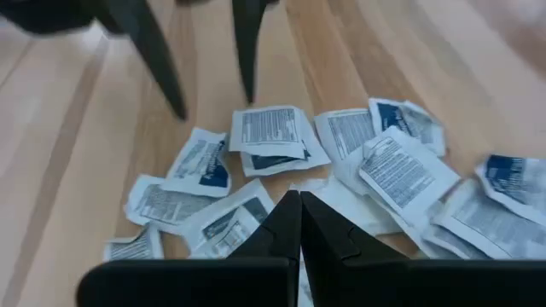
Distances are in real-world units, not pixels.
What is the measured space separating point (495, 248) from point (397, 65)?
149 millimetres

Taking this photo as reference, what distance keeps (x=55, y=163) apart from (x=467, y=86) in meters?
0.301

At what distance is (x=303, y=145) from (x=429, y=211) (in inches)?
3.13

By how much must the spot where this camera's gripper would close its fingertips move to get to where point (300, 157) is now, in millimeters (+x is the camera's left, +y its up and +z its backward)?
(-6, 17, -61)

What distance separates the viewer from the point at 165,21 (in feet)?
0.916

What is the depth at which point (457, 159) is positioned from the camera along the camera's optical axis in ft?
0.563

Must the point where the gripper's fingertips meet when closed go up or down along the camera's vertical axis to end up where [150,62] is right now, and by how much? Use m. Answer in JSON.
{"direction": "up", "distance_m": 0.061}

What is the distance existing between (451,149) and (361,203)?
7.5 cm

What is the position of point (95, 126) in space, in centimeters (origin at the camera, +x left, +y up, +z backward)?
(13.2, 2.0, -20.5)

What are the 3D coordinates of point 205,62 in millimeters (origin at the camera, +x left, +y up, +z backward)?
(59, 79, -239)

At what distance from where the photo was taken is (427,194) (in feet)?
0.494

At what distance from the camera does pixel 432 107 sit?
0.198 m

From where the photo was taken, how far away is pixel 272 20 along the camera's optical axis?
0.882ft

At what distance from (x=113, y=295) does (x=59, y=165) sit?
195 mm

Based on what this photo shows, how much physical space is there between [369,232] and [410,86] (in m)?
0.124

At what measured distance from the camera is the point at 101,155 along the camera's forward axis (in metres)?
0.189

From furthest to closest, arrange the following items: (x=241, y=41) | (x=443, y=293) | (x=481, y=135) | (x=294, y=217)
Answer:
1. (x=481, y=135)
2. (x=241, y=41)
3. (x=294, y=217)
4. (x=443, y=293)

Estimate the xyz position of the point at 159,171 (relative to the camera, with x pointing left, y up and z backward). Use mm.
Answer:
(74, -11, -179)

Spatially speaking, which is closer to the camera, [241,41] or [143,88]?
[241,41]

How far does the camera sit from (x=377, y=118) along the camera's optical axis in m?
0.186

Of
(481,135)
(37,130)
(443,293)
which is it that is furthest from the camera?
(37,130)

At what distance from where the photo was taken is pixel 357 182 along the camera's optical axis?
0.159 metres

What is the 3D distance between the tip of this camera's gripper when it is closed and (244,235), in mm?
52

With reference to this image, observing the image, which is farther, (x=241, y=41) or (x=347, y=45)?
(x=347, y=45)

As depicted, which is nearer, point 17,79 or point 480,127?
point 480,127

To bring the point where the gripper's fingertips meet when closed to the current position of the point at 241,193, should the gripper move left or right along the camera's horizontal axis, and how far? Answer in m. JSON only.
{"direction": "left", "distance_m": 0.029}

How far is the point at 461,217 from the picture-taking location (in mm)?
142
